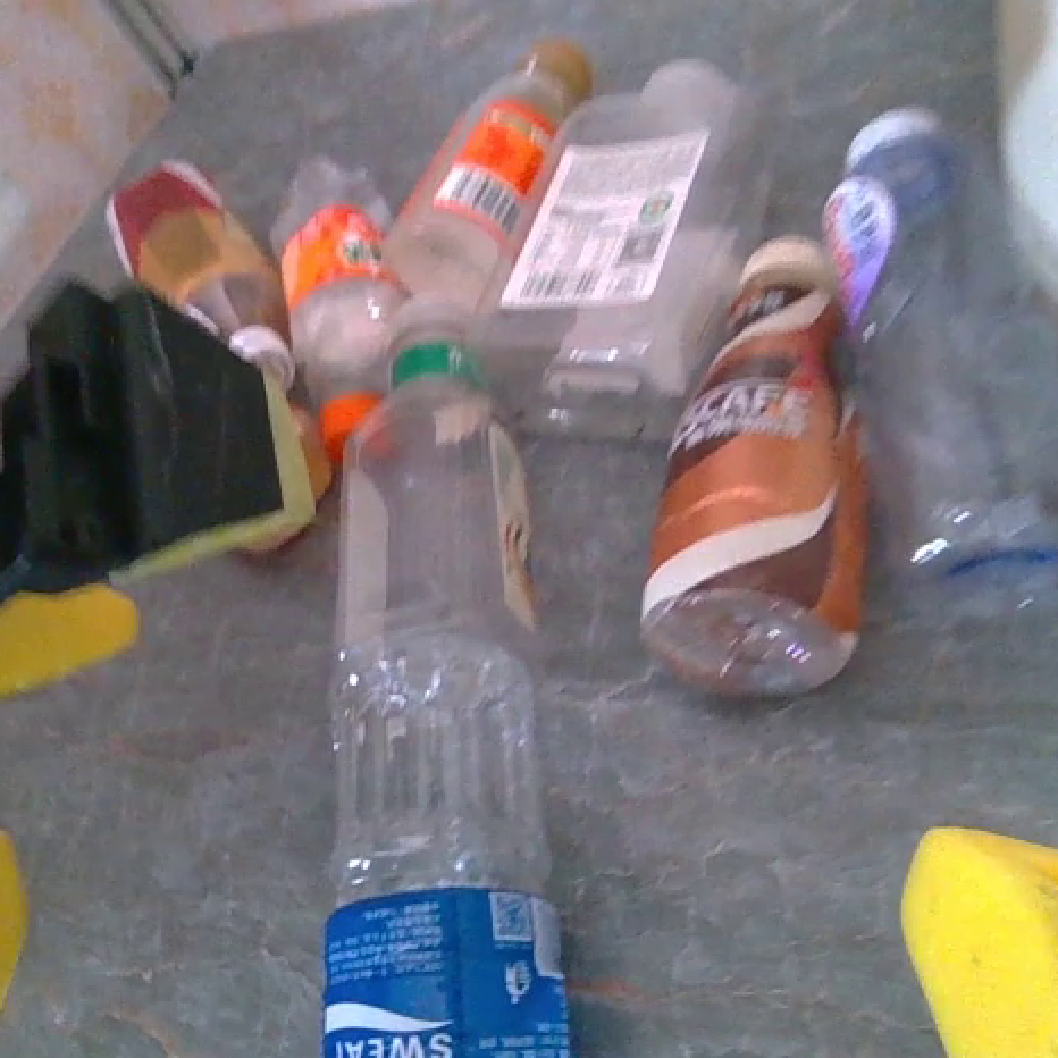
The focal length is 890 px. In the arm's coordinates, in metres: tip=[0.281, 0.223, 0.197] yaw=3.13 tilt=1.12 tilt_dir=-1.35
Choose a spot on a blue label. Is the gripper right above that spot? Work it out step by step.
Blue label: pixel (448, 997)
Going straight down, the gripper lands at: (764, 1034)
Offset right in the picture ≈ -0.060 m
Offset up in the picture ≈ 0.005 m
Picture right, in the arm's axes = (cos(yaw), sin(yaw)) = (cos(3.13), sin(3.13)) = (-1.000, 0.012)
Picture up, in the arm's axes = (-sin(yaw), cos(yaw)) = (-0.012, -1.000)
Move = offset right × picture right + offset up × picture up = -0.060 × (-1.000, 0.012) + 0.005 × (-0.012, -1.000) = (0.060, -0.006) m
Goal = tip + move = (0.281, 0.223) + (0.060, -0.006) = (0.341, 0.217) m
Distance to move = √(0.060² + (-0.006)²) = 0.060 m
Lined up (within 0.02 m)? 0.060 ≥ 0.02, so no
